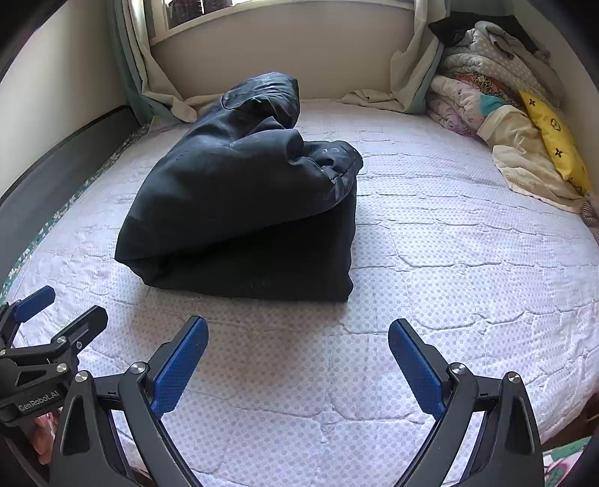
Tell me how far into the scene the surface at (147,329) sits, measured from the camera. In m, please. Use a full sentence.

The picture puts the surface at (147,329) at a depth of 0.226 m.

How far from the surface at (165,368) is the surface at (171,400) (m)? Use a full sentence.

The distance of the surface at (171,400) from the surface at (165,368) is about 0.013 m.

What distance is the surface at (342,314) from the camera at (m)? Use a full sentence.

From the lens, the surface at (342,314) is about 0.222 m away.

